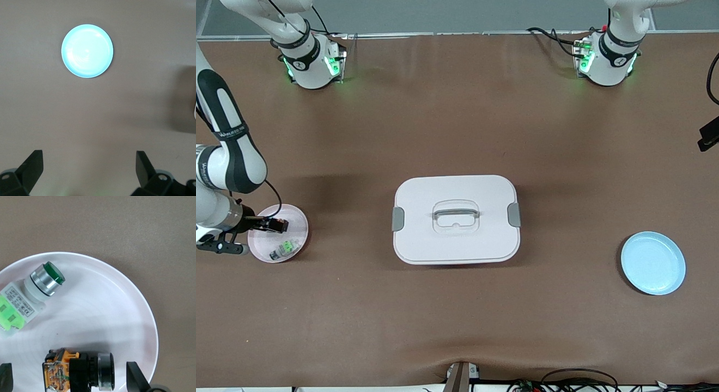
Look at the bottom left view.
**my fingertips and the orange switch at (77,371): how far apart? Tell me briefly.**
Close to 0.019 m.

